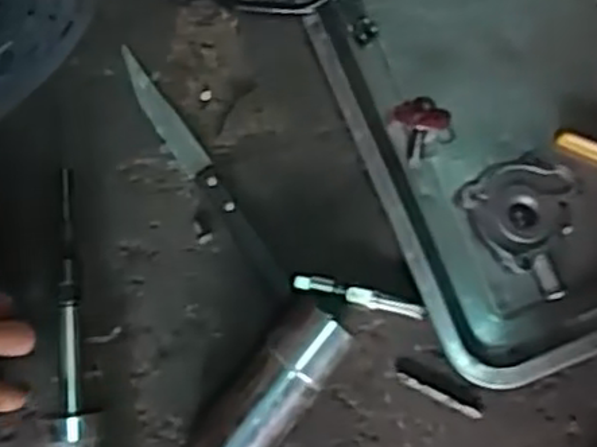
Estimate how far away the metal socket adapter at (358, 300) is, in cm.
59.6
